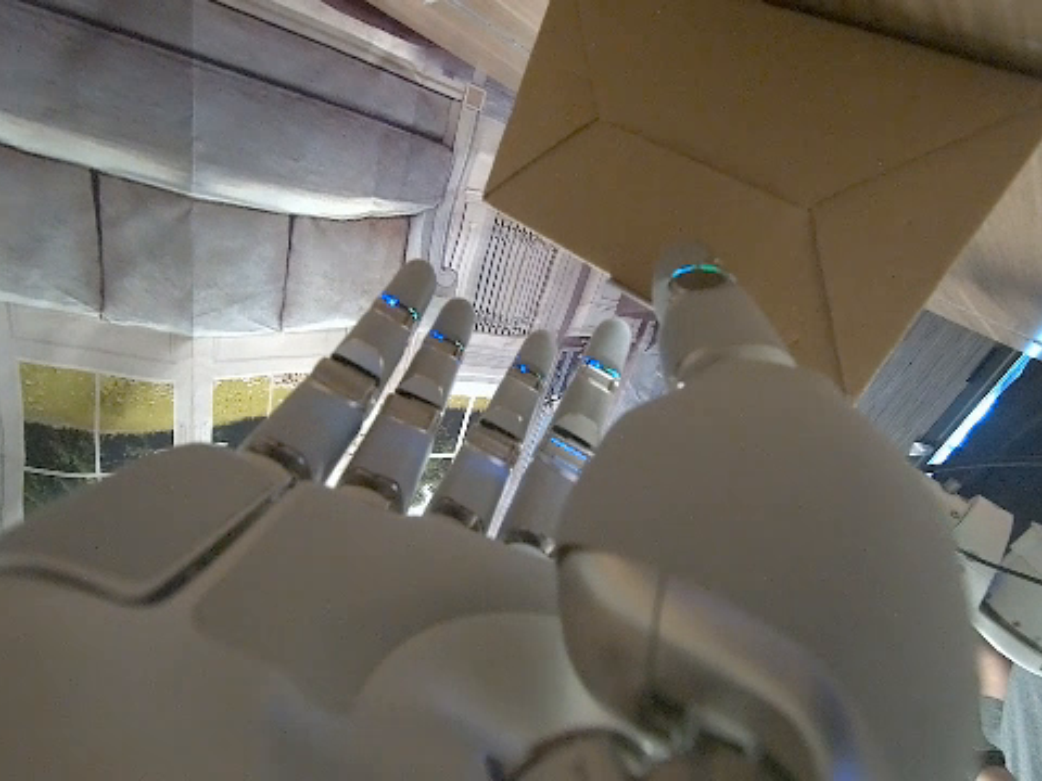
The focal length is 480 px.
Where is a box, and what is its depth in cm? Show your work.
Position in the image: (730, 122)
Endpoints: (537, 41), (962, 245)
Apparent size = sqrt((962 - 537)^2 + (245 - 41)^2) = 471 px
Real size: about 14.3 cm
Depth = focal length * real size / apparent size = 480 * 14.3 / 471 = 14.6 cm
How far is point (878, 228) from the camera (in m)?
0.133
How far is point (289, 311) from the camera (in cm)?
63.7
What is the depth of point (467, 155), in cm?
67.3
